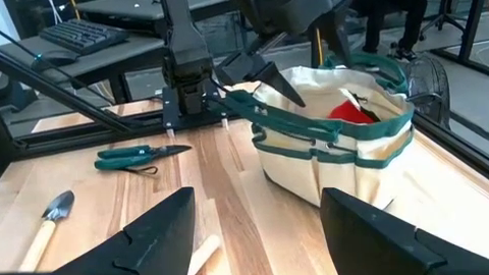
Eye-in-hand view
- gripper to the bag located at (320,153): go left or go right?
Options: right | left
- right
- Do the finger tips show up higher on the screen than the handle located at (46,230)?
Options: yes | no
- yes
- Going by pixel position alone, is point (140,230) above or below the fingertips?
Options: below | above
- below
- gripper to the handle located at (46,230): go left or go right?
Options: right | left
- left
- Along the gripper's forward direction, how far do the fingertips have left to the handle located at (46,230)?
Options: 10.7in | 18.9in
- 10.7in
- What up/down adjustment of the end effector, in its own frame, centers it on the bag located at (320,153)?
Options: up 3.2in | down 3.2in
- down 3.2in
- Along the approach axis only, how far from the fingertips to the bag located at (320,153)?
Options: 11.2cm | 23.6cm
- 23.6cm
